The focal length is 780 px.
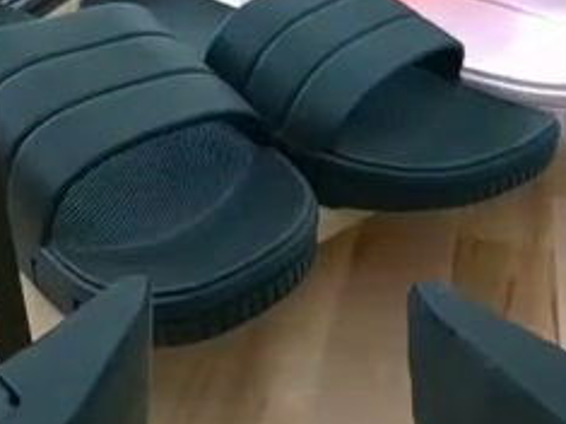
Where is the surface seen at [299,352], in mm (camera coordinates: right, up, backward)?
(6, -54, -305)

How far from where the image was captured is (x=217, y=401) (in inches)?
11.10

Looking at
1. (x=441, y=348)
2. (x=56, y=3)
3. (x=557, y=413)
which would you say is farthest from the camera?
(x=56, y=3)

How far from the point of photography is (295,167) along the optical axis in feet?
1.01

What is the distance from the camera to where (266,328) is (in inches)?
12.37

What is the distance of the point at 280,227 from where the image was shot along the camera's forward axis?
25.5 centimetres

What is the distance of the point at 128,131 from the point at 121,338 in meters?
0.18

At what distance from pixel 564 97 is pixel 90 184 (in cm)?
21.3

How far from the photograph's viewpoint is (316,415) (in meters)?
0.28

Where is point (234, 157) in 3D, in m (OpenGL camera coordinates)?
(-0.018, 0.019, -0.276)

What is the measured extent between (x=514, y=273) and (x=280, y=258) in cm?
14.5

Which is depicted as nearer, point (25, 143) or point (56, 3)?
point (25, 143)

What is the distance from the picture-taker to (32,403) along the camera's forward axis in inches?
2.68

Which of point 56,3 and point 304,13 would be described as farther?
point 56,3

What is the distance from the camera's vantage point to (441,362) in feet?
0.30

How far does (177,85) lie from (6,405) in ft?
0.71

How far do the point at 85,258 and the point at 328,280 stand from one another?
131mm

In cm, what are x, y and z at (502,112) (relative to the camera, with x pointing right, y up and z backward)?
(9.1, 4.2, -33.3)

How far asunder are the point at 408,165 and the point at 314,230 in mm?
58

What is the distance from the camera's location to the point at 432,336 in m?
0.10

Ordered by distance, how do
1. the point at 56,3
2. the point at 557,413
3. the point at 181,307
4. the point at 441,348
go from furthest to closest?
the point at 56,3 → the point at 181,307 → the point at 441,348 → the point at 557,413

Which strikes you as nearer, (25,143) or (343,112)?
(25,143)

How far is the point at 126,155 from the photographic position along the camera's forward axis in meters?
0.26
